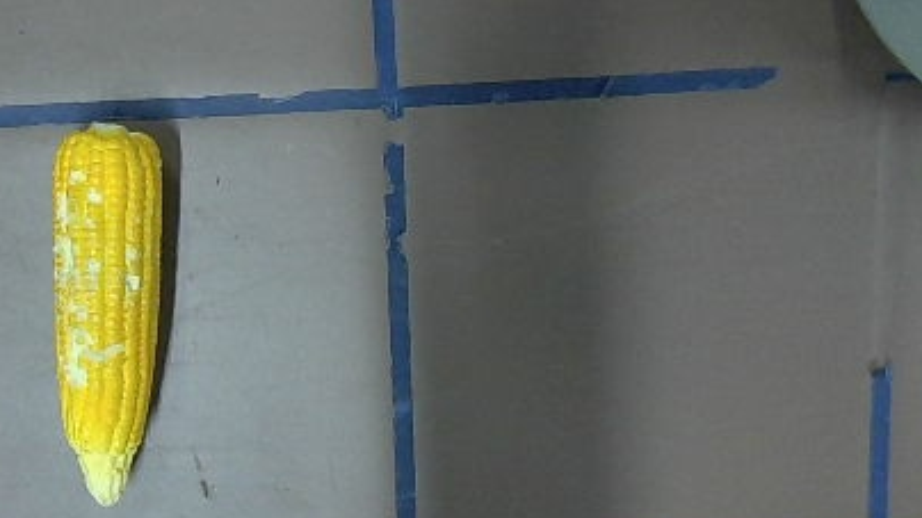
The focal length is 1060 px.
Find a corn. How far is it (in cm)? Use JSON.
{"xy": [108, 165], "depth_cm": 46.8}
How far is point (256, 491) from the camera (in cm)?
53.5
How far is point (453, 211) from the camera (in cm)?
51.2
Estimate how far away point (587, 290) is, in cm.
51.7
